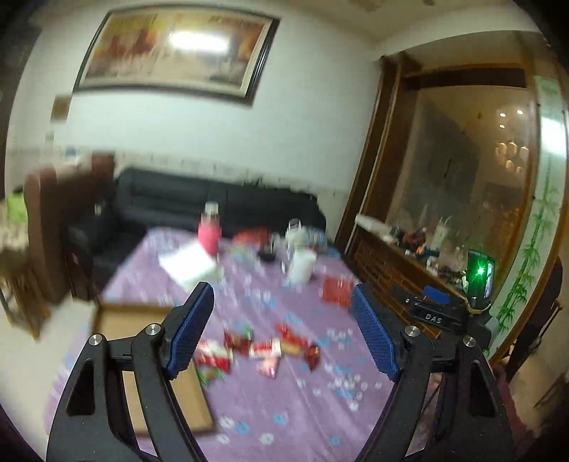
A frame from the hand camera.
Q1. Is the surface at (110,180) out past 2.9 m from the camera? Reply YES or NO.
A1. NO

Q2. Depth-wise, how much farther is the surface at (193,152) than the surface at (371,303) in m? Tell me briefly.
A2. About 1.57 m further away.

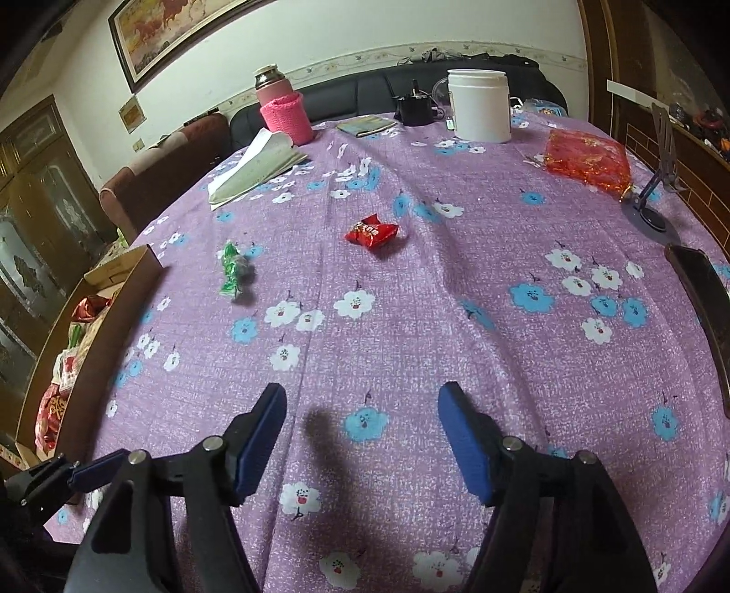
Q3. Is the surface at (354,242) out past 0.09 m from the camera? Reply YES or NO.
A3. YES

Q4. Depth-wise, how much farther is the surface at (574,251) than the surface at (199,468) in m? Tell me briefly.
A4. About 0.09 m further away.

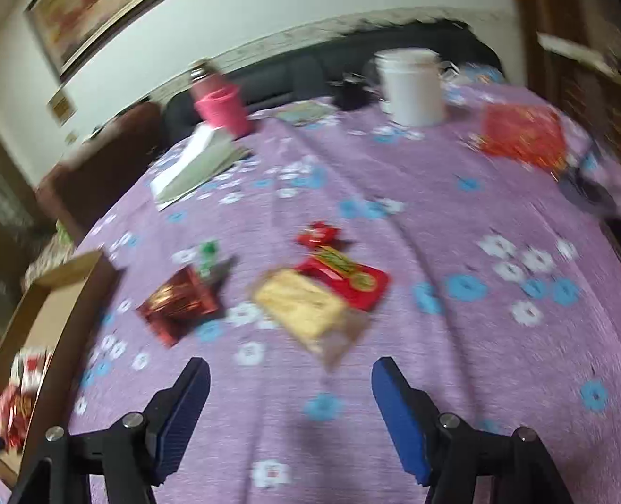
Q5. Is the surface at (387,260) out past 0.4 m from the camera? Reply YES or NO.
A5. NO

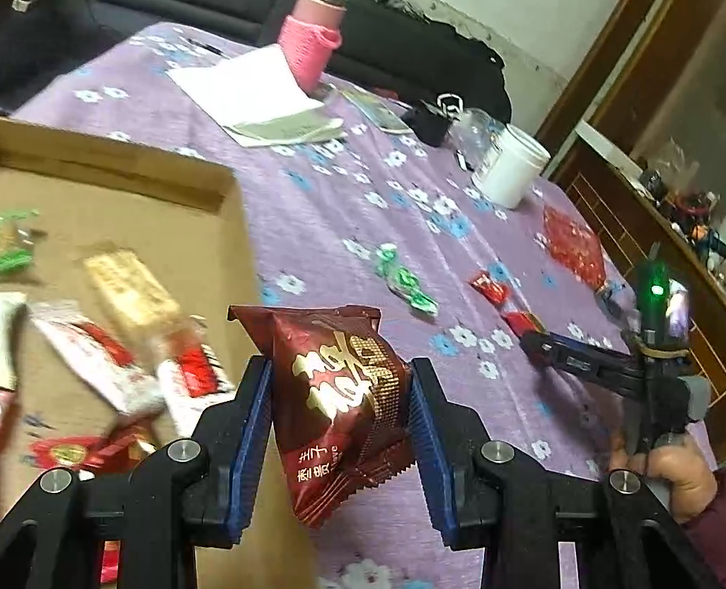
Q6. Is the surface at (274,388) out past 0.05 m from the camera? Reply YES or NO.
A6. YES

